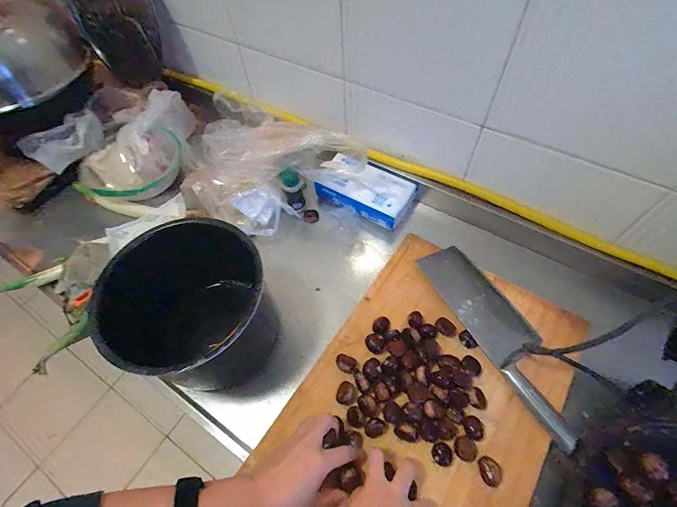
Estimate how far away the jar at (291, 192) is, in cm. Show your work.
Edges: (286, 168), (302, 211)
Physical span: about 8.5 cm
Span in pixels = sqrt((302 - 286)^2 + (211 - 168)^2) = 46 px
Focal length: about 350 px
Distance from the camera = focal length * physical span / span in pixels = 350 * 8.5 / 46 = 64.7 cm
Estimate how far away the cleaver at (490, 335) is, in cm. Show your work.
Edges: (431, 253), (577, 442)
Physical span: about 35.5 cm
Span in pixels = sqrt((577 - 431)^2 + (442 - 253)^2) = 239 px
Distance from the camera = focal length * physical span / span in pixels = 350 * 35.5 / 239 = 52.0 cm
